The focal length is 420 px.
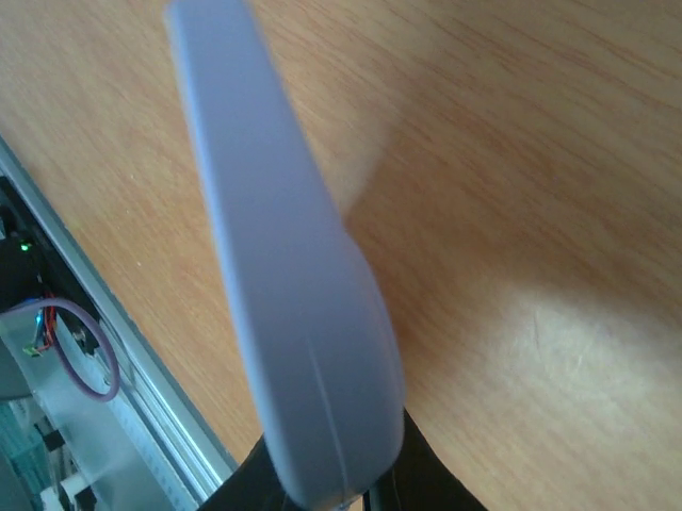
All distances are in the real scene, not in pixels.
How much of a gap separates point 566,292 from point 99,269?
13.00 inches

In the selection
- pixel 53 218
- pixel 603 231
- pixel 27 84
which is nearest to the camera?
pixel 603 231

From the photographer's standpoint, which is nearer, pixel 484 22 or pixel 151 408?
pixel 484 22

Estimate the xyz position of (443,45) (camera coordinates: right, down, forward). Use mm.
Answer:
(26, -50, 100)

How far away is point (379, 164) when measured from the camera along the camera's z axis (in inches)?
4.87

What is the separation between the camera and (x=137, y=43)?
0.615 feet

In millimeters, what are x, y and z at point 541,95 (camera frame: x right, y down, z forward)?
(44, -34, 90)

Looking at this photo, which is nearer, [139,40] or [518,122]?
[518,122]

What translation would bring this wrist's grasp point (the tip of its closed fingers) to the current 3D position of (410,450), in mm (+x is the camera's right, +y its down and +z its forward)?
(10, -4, -33)

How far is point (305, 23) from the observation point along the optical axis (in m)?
0.125

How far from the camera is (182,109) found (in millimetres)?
181

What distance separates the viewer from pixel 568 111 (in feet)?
0.288

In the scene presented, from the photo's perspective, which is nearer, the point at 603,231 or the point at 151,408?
the point at 603,231

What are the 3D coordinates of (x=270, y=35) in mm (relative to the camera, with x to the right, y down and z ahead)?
(-22, -71, 135)

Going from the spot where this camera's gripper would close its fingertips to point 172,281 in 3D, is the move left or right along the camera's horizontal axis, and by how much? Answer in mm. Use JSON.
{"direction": "left", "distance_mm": 97}

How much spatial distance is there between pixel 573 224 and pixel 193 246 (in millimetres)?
175

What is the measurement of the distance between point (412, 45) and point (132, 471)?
1.663 feet

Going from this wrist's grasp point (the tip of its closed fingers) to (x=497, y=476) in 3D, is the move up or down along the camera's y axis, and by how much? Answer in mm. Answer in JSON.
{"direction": "down", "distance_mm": 38}

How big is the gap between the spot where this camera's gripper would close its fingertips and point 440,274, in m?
0.048

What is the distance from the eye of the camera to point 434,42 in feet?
0.333

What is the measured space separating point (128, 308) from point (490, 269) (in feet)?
0.920

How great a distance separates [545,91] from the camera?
8.9 centimetres

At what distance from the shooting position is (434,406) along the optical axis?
0.140 metres

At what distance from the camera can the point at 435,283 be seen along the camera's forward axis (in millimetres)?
124

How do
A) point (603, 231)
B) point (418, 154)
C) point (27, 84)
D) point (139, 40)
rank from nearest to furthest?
point (603, 231)
point (418, 154)
point (139, 40)
point (27, 84)

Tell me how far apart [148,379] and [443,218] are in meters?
0.294

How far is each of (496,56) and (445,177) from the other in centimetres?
3.1
